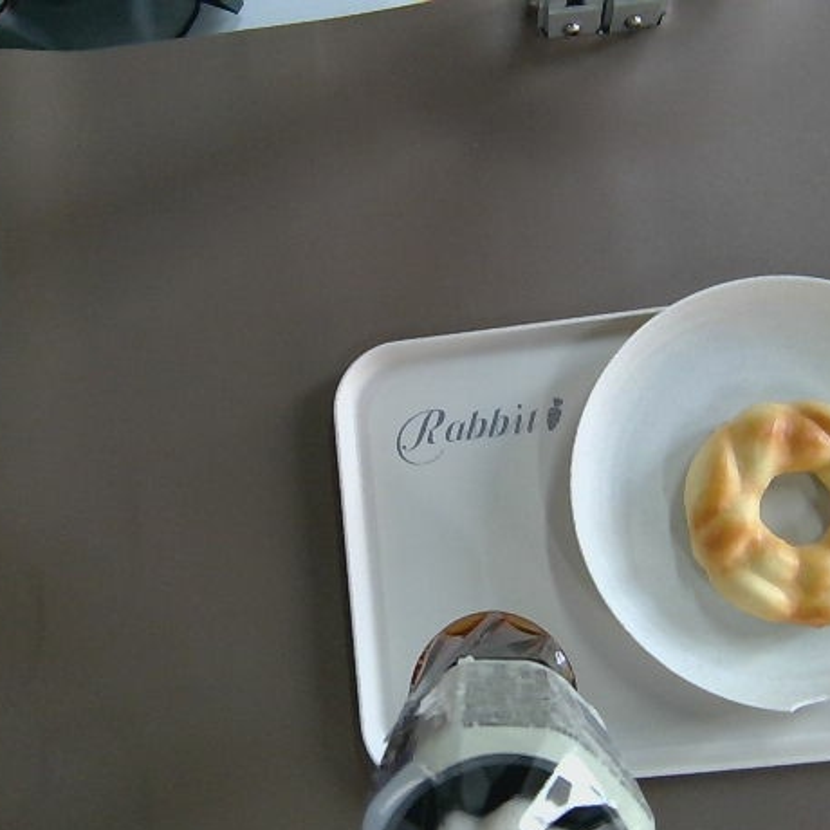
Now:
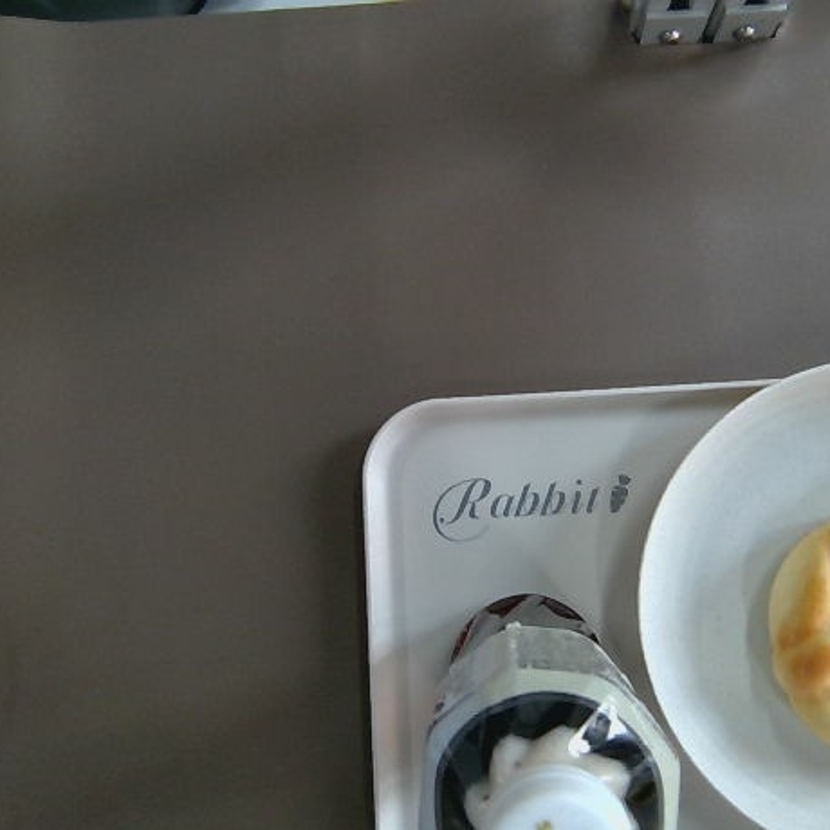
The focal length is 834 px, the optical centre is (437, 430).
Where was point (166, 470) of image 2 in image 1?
[165, 422]
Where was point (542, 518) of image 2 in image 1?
[490, 440]
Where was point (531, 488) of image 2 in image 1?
[479, 414]
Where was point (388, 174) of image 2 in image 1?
[343, 160]
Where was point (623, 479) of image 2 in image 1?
[556, 401]
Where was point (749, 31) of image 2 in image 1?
[637, 20]
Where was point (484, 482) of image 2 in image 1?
[439, 412]
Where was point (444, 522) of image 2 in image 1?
[406, 449]
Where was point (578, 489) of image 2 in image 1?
[519, 413]
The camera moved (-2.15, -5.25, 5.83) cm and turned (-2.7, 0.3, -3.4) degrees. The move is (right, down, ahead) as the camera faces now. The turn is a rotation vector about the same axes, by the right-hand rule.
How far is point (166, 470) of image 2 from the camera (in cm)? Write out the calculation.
Match in image 1: (165, 422)
Lens distortion: small
Corrected for the turn = (165, 422) rotated by (2.7, -0.3, 3.4) degrees = (162, 366)
Disparity in y = 366 - 470 = -104 px
Pixels from centre = 366 - 430 = -64 px
Depth = (focal length * move down - pixels from centre * move ahead) / disparity = (834 * (-5.25) - (-64) * 5.83) / (-104) = (-4378.5 - (-373.12)) / (-104) = -4005.38 / (-104) = 38.5 cm
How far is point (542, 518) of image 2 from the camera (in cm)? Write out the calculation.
Match in image 1: (490, 440)
Lens distortion: small
Corrected for the turn = (490, 440) rotated by (2.7, -0.3, 3.4) degrees = (486, 404)
Disparity in y = 404 - 518 = -114 px
Pixels from centre = 404 - 430 = -26 px
Depth = (focal length * move down - pixels from centre * move ahead) / disparity = (834 * (-5.25) - (-26) * 5.83) / (-114) = (-4378.5 - (-151.58)) / (-114) = -4226.92 / (-114) = 37.1 cm
